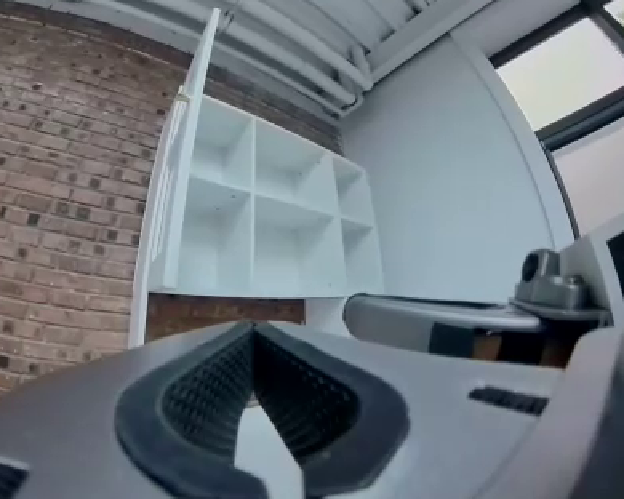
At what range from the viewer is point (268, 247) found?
1.019 m

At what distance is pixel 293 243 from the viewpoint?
1133 mm

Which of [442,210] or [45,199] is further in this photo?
[442,210]

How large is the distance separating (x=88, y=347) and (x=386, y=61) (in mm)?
2238

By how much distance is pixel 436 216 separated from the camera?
4.316 feet

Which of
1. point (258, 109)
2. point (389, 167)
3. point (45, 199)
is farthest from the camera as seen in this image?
point (389, 167)

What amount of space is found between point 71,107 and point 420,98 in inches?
75.48

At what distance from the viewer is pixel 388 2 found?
1107mm

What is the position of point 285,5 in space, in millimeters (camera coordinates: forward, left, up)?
(1050, 76, 1504)

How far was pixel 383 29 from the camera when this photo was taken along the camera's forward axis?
4.308ft

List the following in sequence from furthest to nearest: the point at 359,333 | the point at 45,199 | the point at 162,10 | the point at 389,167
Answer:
the point at 389,167 → the point at 162,10 → the point at 45,199 → the point at 359,333

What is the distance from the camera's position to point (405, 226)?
143.8 cm

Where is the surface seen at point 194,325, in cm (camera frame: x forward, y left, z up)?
(81.3, 41.8, -29.4)

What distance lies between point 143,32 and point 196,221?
3.681 feet

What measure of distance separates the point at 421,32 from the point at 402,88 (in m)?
0.409

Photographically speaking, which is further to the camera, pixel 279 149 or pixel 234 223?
pixel 279 149

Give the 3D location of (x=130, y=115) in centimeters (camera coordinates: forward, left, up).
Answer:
(70.6, 73.0, 54.0)

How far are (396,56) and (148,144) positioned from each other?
167.9 centimetres

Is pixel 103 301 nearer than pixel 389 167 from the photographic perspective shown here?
Yes

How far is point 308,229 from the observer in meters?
1.103

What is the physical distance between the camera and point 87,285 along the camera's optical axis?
0.563 metres

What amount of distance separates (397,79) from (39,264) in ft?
7.336

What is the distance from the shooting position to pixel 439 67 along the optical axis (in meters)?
1.282
